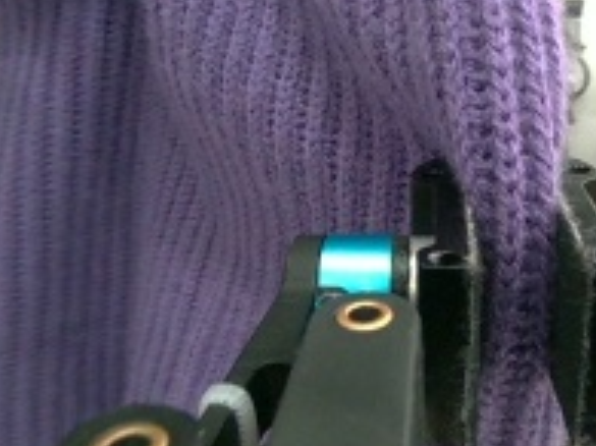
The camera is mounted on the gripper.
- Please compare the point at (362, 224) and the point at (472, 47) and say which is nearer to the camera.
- The point at (472, 47).
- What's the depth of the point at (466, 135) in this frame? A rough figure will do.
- 9 cm.
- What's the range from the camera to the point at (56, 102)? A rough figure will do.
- 19 cm.
